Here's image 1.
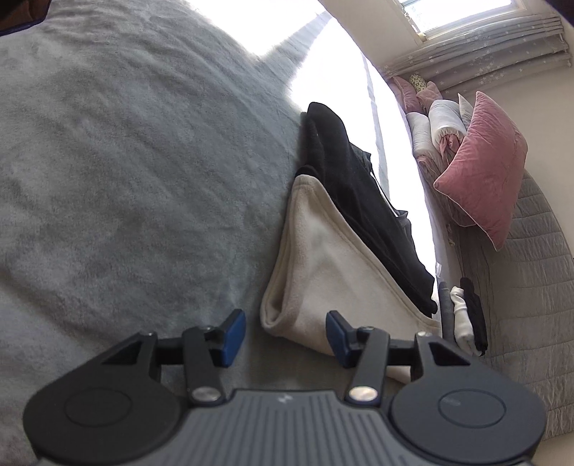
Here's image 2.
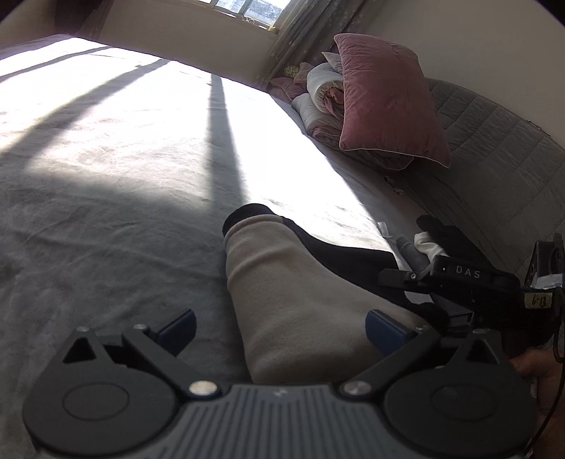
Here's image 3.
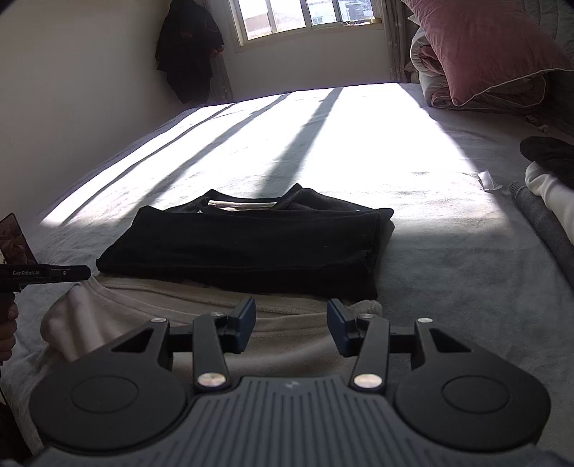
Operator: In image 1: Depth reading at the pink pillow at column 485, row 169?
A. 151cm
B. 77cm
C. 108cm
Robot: B.
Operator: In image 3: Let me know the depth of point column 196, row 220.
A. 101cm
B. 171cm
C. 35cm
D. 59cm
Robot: C.
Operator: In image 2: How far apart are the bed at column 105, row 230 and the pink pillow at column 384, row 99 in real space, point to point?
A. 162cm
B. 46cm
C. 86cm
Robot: C.
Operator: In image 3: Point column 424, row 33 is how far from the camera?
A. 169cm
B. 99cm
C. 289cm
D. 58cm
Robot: D.
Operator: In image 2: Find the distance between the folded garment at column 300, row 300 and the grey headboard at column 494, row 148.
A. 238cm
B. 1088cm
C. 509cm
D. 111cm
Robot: D.
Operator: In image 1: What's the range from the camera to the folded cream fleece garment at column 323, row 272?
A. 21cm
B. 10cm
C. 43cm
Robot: A.
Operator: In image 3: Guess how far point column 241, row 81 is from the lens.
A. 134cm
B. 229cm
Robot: B.
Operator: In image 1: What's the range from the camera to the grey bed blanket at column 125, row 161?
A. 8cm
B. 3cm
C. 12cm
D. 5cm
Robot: C.
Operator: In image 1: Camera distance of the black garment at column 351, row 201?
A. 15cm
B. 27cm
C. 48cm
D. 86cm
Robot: B.
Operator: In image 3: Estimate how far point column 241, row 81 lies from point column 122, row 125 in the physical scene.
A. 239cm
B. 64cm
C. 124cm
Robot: C.
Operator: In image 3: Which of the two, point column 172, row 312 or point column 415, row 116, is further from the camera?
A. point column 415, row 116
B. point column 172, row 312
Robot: A.
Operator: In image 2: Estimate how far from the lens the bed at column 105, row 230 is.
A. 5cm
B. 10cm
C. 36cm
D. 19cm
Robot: D.
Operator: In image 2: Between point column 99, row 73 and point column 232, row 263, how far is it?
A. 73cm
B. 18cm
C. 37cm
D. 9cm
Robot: A.
